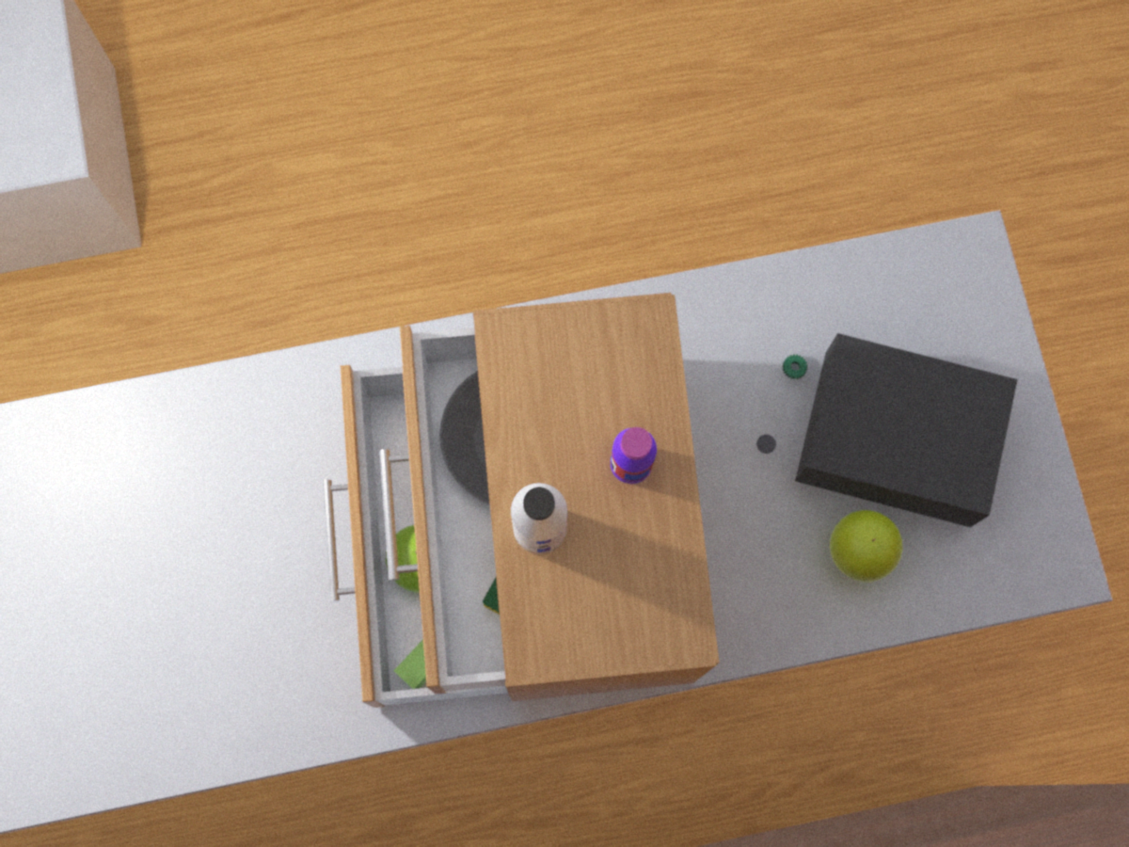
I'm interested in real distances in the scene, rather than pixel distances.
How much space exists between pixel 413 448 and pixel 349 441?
0.155 metres

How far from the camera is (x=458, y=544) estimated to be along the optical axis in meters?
1.702

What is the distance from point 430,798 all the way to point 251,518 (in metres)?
0.920

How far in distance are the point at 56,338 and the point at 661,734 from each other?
50.45 inches

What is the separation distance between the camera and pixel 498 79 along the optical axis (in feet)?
9.495

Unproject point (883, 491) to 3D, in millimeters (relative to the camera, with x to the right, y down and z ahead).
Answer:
(370, 79, 1789)

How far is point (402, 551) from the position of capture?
1756 mm

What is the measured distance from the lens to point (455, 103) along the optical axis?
2882mm

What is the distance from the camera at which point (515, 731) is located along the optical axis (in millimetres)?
2616

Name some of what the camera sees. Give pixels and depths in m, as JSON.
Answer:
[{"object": "gear", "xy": [792, 372], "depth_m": 1.879}, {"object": "box", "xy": [907, 431], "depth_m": 1.786}]

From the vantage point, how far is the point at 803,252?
1.925 meters

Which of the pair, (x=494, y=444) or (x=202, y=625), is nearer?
(x=494, y=444)

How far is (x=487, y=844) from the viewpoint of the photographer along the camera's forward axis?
2.572 metres

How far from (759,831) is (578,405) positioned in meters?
1.235

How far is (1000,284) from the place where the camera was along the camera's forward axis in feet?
6.291

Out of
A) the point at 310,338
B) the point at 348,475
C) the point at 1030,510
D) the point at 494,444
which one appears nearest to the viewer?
the point at 494,444

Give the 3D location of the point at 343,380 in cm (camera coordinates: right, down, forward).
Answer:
(-25.1, -4.9, 175.4)

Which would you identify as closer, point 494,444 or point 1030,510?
point 494,444
